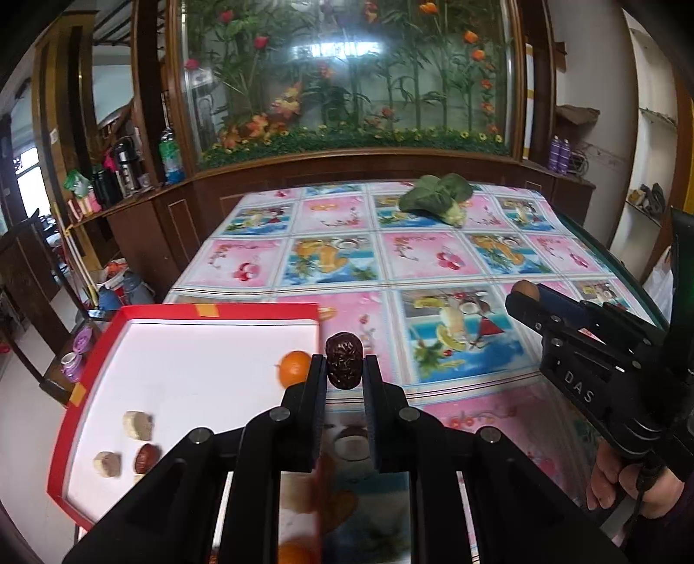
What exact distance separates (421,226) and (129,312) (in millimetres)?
474

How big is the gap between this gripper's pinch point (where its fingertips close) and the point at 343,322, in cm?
15.1

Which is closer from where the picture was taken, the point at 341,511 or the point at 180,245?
the point at 341,511

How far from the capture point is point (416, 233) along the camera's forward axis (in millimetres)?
429

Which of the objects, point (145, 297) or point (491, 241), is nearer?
point (491, 241)

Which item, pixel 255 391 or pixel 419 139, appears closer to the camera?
pixel 255 391

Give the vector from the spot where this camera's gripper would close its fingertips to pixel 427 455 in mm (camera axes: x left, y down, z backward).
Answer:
(-22, 8, 72)

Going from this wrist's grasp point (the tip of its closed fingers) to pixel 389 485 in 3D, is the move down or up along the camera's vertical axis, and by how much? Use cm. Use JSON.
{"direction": "down", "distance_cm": 10.1}

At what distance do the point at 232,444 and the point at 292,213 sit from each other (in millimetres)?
495

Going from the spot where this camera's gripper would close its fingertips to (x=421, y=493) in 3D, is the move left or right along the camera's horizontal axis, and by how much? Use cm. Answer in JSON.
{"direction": "right", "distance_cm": 1.8}

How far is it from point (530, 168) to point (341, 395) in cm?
155.5

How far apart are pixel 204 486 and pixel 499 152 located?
1.639 metres

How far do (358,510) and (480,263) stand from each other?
0.341 metres

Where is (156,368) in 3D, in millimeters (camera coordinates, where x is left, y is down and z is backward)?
(196, 78, -221)

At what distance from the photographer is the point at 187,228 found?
49.81 inches

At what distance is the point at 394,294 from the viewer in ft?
1.017

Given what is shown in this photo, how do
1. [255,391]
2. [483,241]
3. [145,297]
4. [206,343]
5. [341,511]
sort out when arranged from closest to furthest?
[341,511] < [255,391] < [206,343] < [483,241] < [145,297]

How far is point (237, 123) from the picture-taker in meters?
1.063

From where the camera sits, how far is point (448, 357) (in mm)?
237

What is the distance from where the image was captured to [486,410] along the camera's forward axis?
189 mm

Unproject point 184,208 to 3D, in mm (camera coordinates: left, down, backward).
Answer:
(858, -457, -1201)

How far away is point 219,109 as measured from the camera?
101.4cm

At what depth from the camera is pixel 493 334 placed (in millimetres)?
252

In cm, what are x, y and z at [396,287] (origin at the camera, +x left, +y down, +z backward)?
(-6.3, -0.7, -32.1)

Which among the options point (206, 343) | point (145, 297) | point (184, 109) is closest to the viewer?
point (206, 343)

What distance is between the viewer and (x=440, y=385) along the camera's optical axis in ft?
0.704

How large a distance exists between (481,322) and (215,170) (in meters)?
1.369
